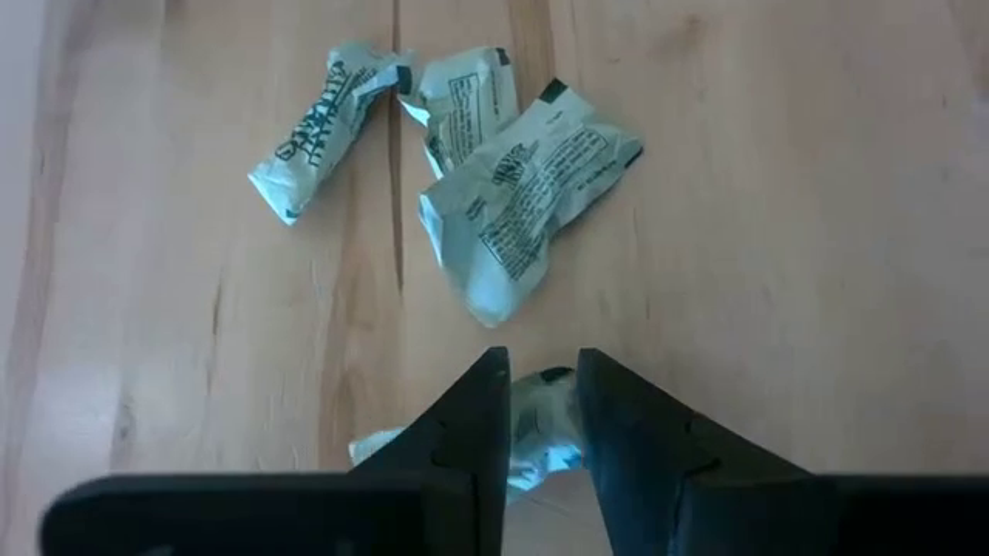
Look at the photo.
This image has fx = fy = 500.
### Along the gripper's pointing direction, would the small pale packet @ <461, 102> lie beyond a 3 in advance? Yes or no?
No

### wrist camera vertical offset from the gripper axis to the small pale packet @ <461, 102>
I need it in inches. Roughly is fine.
Up by 2 in

